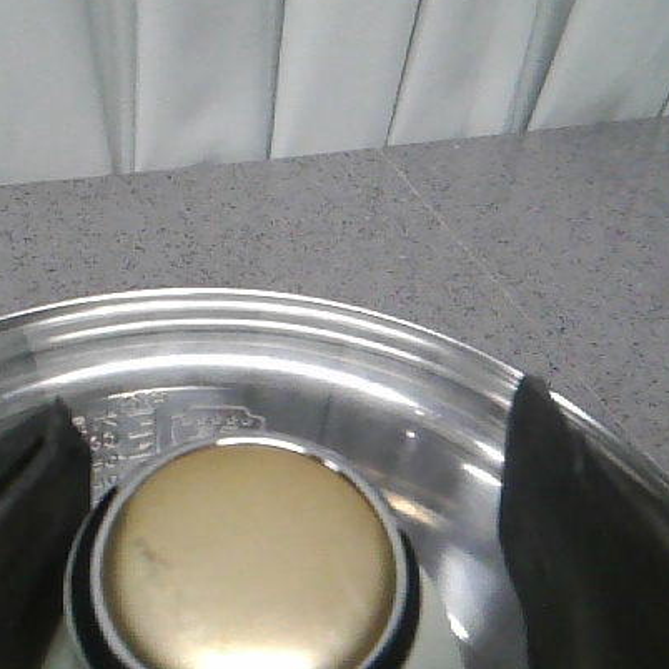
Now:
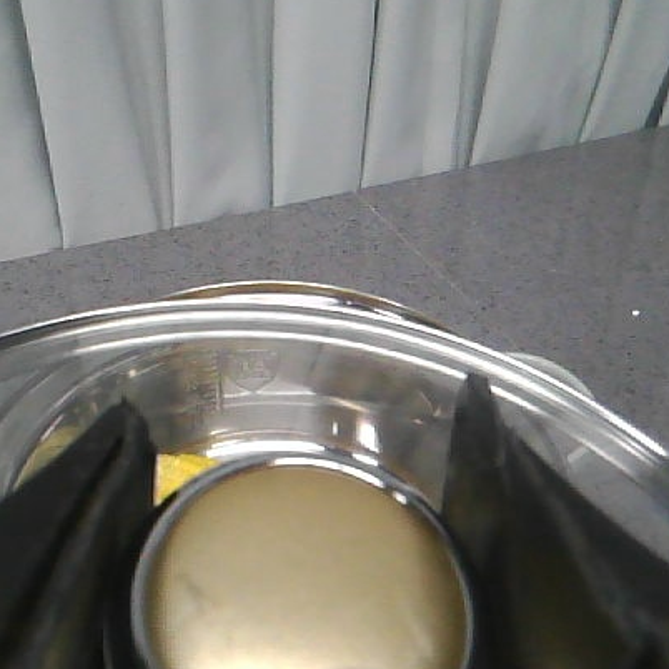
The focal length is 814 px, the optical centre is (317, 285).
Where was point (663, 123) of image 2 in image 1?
out of view
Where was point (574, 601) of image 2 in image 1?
on the gripper
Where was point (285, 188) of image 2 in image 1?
[288, 136]
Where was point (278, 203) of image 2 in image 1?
[278, 154]
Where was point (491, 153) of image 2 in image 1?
[557, 118]
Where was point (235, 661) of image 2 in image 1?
moved
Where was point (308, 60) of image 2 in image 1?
out of view
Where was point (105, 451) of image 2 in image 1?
on the gripper
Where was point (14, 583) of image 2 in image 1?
on the gripper
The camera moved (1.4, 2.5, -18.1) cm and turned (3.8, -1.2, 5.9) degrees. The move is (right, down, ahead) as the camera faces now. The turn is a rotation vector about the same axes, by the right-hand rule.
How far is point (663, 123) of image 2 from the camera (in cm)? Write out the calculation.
Match in image 1: out of view, so can't triangulate
Depth ≈ 92.9 cm
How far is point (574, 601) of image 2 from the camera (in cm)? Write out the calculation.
Match in image 1: it moves with the camera, so can't triangulate
Depth ≈ 8.0 cm
